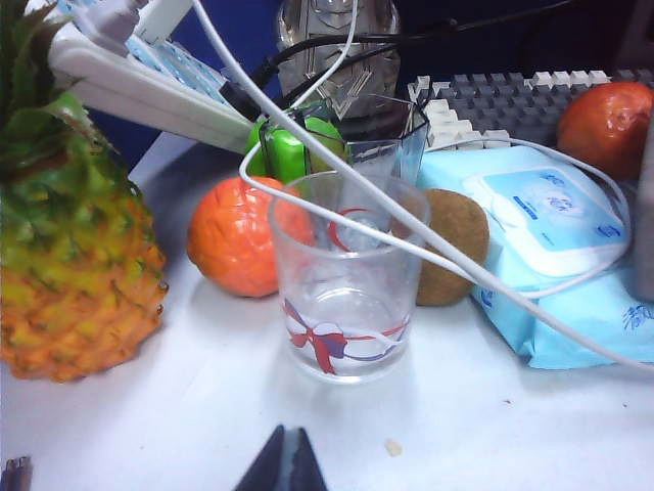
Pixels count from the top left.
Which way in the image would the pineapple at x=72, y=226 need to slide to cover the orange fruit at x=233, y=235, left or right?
right

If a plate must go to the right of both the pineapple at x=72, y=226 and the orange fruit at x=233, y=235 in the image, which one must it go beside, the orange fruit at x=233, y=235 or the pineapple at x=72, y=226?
the orange fruit

